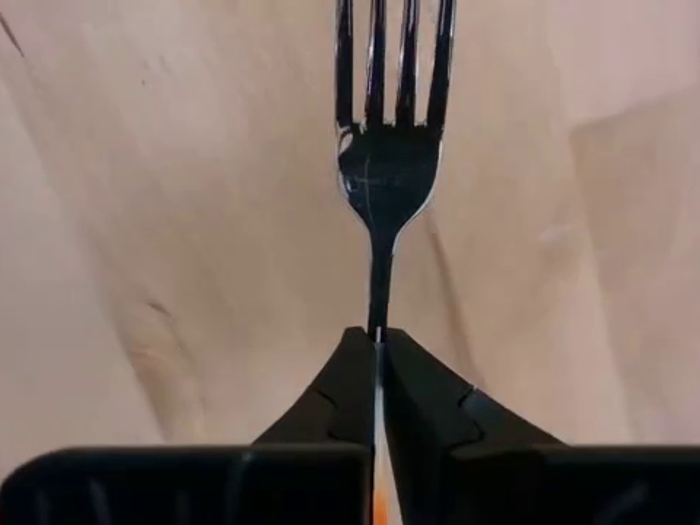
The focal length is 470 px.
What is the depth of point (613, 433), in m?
0.156
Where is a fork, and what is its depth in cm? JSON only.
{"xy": [388, 150], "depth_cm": 9.1}
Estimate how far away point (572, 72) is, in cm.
13.3
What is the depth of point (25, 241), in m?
0.116
